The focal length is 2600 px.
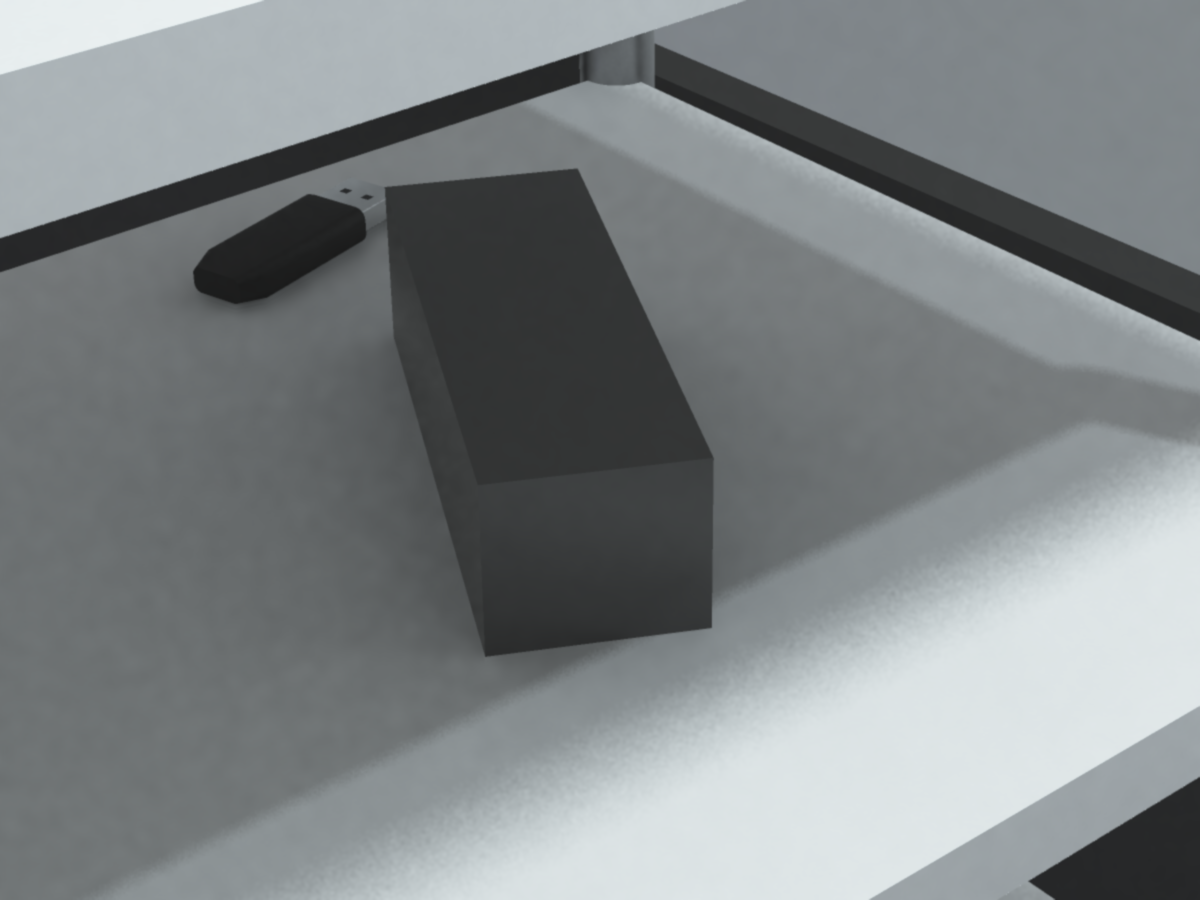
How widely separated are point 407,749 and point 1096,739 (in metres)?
0.10

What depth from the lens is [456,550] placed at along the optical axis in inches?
15.91

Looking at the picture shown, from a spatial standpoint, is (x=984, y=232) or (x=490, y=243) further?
(x=984, y=232)

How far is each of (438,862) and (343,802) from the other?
0.061ft

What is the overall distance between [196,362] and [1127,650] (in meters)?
0.17

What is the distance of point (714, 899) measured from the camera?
1.099ft

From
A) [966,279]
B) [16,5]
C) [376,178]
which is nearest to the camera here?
[16,5]

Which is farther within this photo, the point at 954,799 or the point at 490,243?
the point at 490,243

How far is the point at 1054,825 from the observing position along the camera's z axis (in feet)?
1.17

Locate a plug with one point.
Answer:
[290,242]

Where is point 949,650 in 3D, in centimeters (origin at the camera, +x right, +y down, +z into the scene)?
(5.1, 2.9, 38.2)

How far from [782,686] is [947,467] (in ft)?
0.22

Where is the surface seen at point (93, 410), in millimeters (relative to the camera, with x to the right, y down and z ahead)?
(-87, -7, 446)

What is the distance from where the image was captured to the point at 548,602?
0.38 meters

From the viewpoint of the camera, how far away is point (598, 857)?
1.124 ft

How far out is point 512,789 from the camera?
1.165ft

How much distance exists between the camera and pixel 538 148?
53.7cm

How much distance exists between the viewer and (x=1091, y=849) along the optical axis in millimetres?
906
